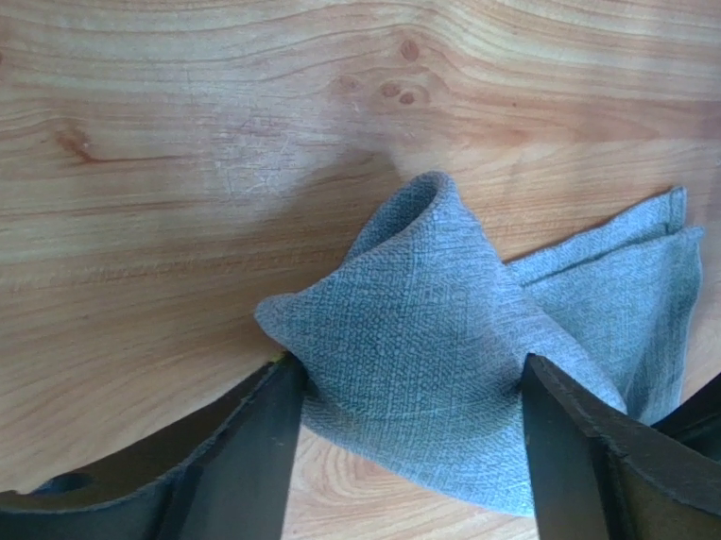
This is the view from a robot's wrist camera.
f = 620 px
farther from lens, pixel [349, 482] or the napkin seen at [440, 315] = pixel [349, 482]
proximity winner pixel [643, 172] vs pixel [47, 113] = pixel [47, 113]
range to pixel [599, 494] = 83 millimetres
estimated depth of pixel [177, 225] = 138 millimetres
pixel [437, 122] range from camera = 162 millimetres
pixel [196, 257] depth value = 142 millimetres
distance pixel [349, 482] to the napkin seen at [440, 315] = 69 millimetres
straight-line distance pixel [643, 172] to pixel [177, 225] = 156 millimetres
